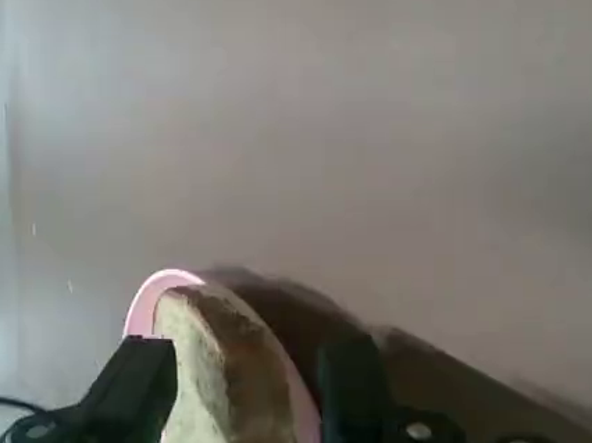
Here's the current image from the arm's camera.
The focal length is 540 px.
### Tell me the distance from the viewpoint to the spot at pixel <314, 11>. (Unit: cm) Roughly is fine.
Around 19 cm.

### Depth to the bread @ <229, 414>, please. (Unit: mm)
Close to 154 mm.

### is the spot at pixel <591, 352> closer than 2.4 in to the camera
no

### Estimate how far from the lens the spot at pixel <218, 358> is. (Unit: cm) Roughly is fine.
16 cm, roughly.

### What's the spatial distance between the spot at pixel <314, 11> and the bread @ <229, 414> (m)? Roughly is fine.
~0.14 m

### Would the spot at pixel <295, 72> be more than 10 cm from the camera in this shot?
yes

